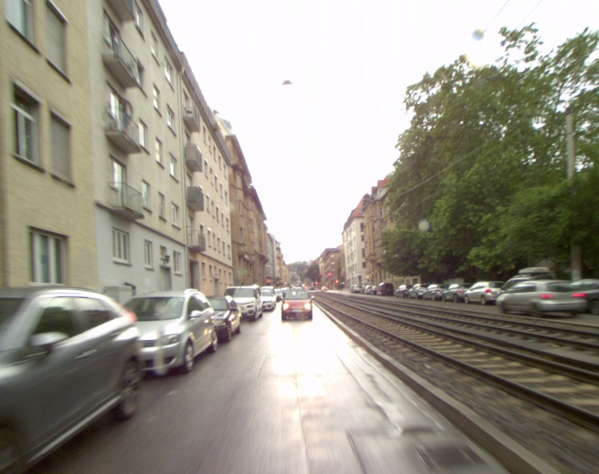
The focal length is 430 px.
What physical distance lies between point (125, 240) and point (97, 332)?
13.6m

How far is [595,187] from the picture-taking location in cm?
2182

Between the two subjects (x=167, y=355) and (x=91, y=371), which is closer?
(x=91, y=371)

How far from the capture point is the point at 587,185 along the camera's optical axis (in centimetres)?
2313

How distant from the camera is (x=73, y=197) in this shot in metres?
13.2

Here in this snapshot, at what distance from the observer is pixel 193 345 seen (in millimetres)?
8451

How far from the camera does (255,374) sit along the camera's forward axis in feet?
26.9

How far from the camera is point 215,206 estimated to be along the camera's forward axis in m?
37.2

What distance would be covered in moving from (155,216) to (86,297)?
319 inches

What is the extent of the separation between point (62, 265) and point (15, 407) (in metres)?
10.9

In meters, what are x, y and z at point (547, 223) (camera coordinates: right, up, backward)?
(14.42, 0.68, -25.29)

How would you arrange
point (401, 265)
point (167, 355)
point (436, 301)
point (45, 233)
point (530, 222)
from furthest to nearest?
point (401, 265) > point (436, 301) > point (530, 222) > point (45, 233) > point (167, 355)

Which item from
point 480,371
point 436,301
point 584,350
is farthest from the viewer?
point 436,301

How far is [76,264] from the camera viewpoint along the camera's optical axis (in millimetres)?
12980

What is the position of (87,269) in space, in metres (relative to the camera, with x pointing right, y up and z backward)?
(-6.80, -1.07, -13.63)

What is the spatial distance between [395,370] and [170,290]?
54.3 ft

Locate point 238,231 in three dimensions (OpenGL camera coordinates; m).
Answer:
(-7.17, 0.48, -50.21)

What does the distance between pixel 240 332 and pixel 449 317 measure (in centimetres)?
1036

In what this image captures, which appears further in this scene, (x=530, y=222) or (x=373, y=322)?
(x=530, y=222)

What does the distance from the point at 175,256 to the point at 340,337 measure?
44.0 ft

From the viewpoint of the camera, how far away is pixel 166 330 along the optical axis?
25.9 ft

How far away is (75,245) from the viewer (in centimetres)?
1302

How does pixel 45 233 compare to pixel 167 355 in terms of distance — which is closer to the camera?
pixel 167 355
